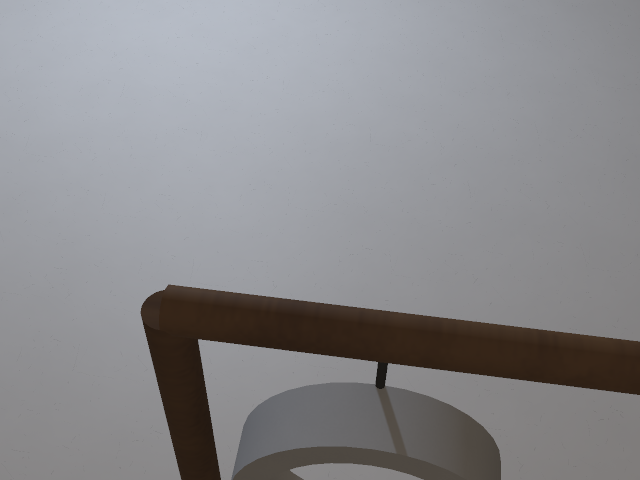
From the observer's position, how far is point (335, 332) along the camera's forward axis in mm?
242

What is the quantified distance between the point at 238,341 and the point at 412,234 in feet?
2.242

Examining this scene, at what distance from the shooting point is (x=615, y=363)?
0.772ft

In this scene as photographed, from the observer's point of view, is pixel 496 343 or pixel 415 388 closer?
pixel 496 343

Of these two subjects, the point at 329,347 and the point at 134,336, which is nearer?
the point at 329,347

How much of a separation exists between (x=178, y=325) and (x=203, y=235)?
67.1cm

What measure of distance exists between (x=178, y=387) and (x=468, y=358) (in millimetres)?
100

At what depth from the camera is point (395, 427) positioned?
0.259m

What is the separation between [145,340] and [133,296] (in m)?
0.060

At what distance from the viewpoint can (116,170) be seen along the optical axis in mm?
982

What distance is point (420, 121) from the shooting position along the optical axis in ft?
3.463

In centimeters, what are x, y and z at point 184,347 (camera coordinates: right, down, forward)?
(-4.4, 3.5, 25.9)

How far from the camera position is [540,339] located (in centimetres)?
23.9

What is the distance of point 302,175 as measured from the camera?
98.2cm

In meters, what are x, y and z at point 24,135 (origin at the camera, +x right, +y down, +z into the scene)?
(-0.377, -0.133, 1.024)

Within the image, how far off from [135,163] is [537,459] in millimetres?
580

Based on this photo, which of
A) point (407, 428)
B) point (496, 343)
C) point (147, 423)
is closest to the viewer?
point (496, 343)

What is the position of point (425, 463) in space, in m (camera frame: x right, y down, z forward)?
(0.034, 0.071, 0.255)

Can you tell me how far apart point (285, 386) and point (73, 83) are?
0.568 meters

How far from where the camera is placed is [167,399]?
0.281 meters

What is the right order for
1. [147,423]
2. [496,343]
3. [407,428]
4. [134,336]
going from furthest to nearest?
[134,336] > [147,423] > [407,428] > [496,343]

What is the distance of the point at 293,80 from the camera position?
1.112 meters

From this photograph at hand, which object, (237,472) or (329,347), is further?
(237,472)
